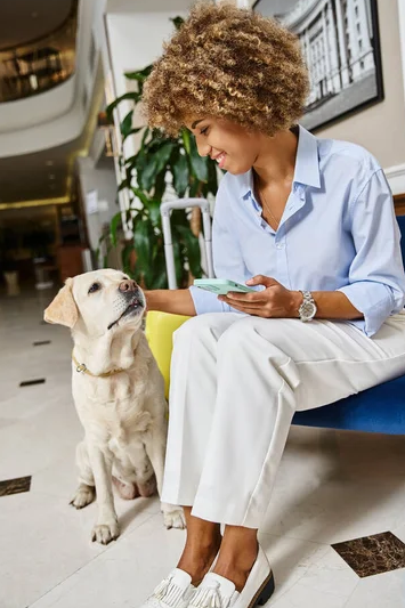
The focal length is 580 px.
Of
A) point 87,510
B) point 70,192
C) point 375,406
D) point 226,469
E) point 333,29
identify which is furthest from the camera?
point 70,192

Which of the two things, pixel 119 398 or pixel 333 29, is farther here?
pixel 333 29

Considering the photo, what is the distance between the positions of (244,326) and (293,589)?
65 cm

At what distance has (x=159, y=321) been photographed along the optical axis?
214 cm

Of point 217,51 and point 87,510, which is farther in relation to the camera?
point 87,510

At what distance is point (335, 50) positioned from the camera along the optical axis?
2798 millimetres

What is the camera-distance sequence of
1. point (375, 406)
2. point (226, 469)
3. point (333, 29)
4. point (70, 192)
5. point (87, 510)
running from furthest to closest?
point (70, 192) → point (333, 29) → point (87, 510) → point (375, 406) → point (226, 469)

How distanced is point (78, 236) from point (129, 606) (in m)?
13.8

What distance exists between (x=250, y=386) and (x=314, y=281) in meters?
0.42

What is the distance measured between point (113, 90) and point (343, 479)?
230 inches

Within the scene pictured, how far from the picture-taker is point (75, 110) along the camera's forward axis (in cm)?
1331

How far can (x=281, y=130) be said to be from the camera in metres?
1.54

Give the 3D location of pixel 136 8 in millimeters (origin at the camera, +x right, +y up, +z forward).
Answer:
(-712, 3179, 6301)

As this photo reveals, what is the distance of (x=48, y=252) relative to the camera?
80.7 ft

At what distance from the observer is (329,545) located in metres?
1.56

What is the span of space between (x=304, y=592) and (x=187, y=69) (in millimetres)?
1302

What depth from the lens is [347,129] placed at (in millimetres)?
2883

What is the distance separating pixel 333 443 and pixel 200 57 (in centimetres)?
156

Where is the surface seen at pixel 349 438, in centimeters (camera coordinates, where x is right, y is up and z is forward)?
(60, -55, 235)

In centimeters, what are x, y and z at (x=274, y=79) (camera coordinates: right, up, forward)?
(18, 57, 147)

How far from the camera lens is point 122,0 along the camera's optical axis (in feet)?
19.8

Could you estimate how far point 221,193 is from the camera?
1729mm

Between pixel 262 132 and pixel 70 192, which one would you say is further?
pixel 70 192
